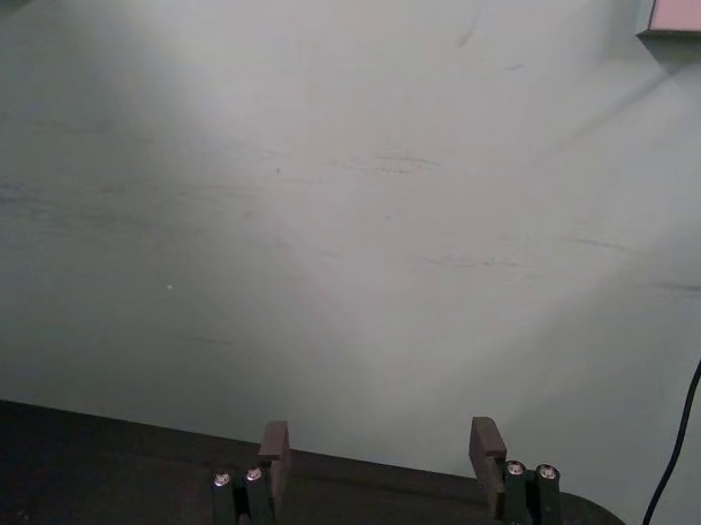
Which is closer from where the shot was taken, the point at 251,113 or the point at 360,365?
the point at 251,113

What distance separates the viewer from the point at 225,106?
66.8 cm

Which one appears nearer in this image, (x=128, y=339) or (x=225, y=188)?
(x=225, y=188)

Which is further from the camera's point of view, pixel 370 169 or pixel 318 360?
pixel 318 360

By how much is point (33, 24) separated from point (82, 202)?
0.27 m

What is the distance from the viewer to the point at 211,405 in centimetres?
81.7

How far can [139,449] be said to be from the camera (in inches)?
17.13

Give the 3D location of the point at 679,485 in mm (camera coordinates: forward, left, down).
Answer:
(755, -554, 375)

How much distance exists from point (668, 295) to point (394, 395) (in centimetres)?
44.5

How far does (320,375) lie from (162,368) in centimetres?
28.7

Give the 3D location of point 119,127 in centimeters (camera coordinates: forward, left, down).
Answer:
(69.5, 35.7, -20.9)

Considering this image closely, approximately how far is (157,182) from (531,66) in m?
0.57

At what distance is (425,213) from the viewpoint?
2.214 ft

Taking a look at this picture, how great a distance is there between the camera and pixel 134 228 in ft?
2.42

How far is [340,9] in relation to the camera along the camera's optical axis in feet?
2.02

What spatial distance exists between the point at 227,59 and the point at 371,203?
292mm

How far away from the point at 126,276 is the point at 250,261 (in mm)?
223

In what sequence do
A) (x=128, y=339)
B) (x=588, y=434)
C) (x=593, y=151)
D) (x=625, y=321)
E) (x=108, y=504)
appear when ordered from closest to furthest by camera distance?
1. (x=108, y=504)
2. (x=593, y=151)
3. (x=625, y=321)
4. (x=588, y=434)
5. (x=128, y=339)

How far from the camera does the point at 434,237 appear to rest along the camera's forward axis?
0.68m

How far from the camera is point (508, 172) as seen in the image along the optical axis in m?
0.65

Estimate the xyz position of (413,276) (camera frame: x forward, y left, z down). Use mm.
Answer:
(703, -98, 22)

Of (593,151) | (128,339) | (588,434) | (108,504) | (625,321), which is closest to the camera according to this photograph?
(108,504)

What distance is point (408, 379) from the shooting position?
754 millimetres
